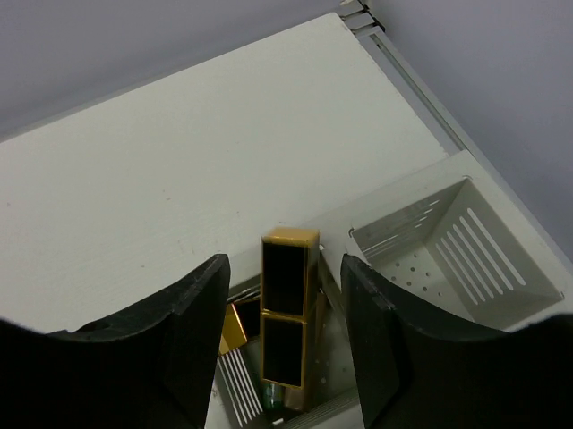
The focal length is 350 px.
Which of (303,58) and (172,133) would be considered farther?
(303,58)

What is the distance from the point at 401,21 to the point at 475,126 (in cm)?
16.2

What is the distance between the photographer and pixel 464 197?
20.3 centimetres

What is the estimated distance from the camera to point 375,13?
465 mm

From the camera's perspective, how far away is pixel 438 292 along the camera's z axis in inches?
10.52

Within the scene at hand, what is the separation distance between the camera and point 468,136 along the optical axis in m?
0.386

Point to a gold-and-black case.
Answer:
[288, 313]

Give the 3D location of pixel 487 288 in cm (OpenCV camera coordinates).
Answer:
(12.9, 4.8, 22.1)

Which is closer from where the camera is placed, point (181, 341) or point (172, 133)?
point (181, 341)

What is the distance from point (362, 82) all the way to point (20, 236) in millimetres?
397

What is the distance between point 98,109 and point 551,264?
0.454 metres

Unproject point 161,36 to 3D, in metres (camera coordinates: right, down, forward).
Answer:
(-0.144, -0.210, 0.414)

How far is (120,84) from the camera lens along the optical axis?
0.442 meters

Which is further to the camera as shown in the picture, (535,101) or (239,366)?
(535,101)

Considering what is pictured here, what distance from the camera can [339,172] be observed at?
349mm

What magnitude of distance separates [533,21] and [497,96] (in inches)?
2.94

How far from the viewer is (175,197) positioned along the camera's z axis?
0.355 m

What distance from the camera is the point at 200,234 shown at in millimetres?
336
